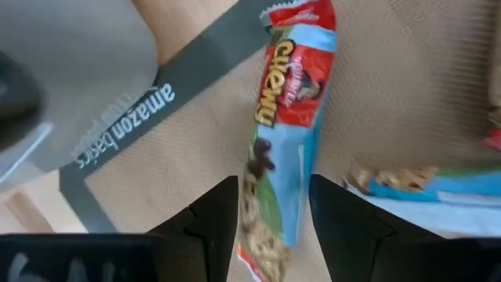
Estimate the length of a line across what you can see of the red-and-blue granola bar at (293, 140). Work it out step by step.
Real span ≈ 2.8 cm
Edge pixels: (254, 136), (318, 143)
Span in pixels = sqrt((318 - 254)^2 + (143 - 136)^2) = 64 px
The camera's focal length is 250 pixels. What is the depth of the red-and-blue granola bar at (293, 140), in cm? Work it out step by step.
Distance = focal length * real span / span in pixels = 250 * 2.8 / 64 = 10.9 cm
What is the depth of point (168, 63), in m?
0.138
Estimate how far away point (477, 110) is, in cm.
10.6
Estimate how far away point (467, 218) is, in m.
0.099
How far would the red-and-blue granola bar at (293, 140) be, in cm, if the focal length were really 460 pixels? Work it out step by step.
Distance = focal length * real span / span in pixels = 460 * 2.8 / 64 = 20.1 cm
